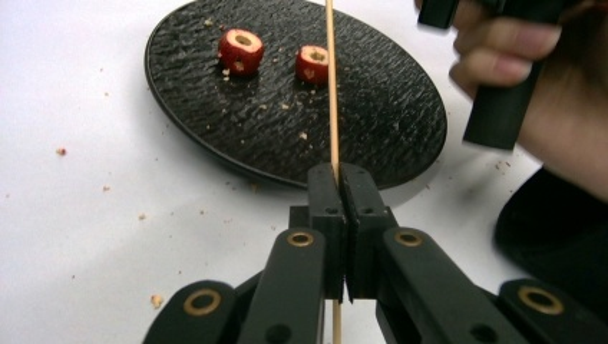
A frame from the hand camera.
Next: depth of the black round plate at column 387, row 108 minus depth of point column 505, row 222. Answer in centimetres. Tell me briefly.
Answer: 4.0 centimeters farther.
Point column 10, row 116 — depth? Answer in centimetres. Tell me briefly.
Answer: Somewhere near 16.1 centimeters.
